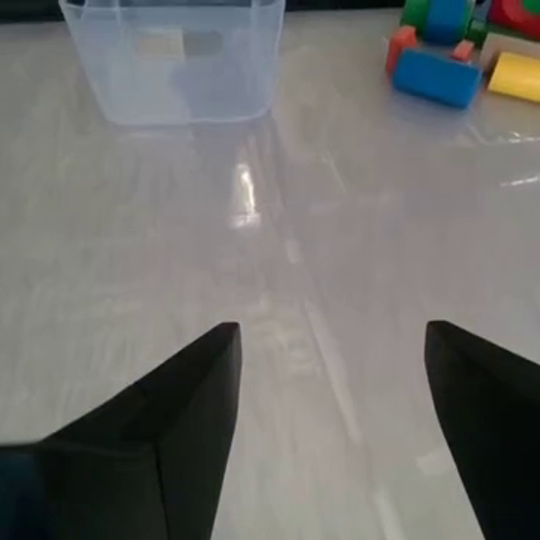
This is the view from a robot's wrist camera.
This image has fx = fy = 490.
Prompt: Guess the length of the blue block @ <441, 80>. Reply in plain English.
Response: 0.064 m, roughly.

